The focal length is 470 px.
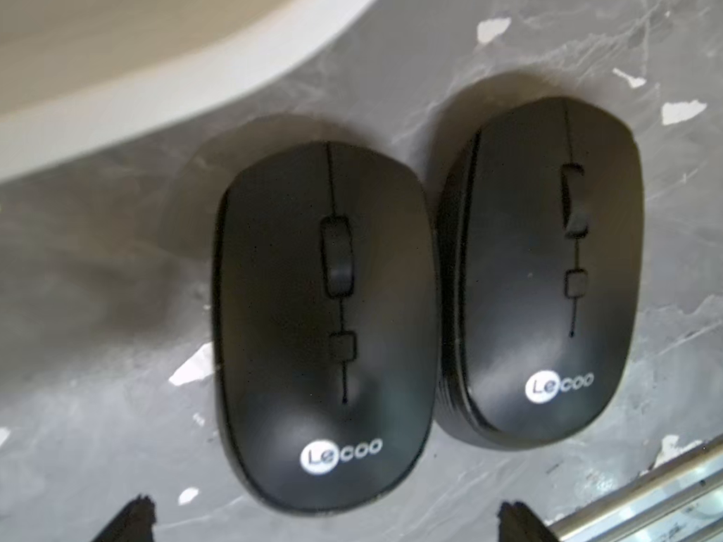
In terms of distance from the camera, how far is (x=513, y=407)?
13.1cm

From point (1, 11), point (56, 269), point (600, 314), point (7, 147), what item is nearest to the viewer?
point (7, 147)

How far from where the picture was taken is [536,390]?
0.131 metres

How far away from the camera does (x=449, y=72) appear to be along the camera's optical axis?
0.126m

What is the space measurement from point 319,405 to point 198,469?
0.058 m

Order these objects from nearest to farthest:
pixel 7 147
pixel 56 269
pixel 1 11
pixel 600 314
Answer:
pixel 7 147
pixel 1 11
pixel 56 269
pixel 600 314

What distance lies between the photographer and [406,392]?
0.120 meters

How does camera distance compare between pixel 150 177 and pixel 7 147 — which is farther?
pixel 150 177

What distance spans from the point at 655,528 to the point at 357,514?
143 mm

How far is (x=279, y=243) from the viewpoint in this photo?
0.102 m

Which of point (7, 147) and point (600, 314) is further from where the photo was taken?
point (600, 314)

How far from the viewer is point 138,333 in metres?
0.122

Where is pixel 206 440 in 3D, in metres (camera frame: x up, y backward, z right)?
(-0.048, -0.139, -0.047)

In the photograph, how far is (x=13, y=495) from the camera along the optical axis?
12.5cm

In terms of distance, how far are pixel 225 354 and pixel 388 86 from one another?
74mm

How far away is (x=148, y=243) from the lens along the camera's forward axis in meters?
0.115

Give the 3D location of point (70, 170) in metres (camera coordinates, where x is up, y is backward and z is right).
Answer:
(0.022, -0.104, -0.068)

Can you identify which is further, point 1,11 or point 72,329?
point 72,329

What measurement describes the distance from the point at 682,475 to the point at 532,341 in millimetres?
142

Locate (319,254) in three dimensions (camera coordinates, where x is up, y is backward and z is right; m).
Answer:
(0.004, -0.105, -0.010)

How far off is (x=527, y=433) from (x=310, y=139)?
0.311ft

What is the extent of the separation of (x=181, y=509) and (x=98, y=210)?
9.1 cm

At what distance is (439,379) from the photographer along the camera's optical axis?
13.6 cm
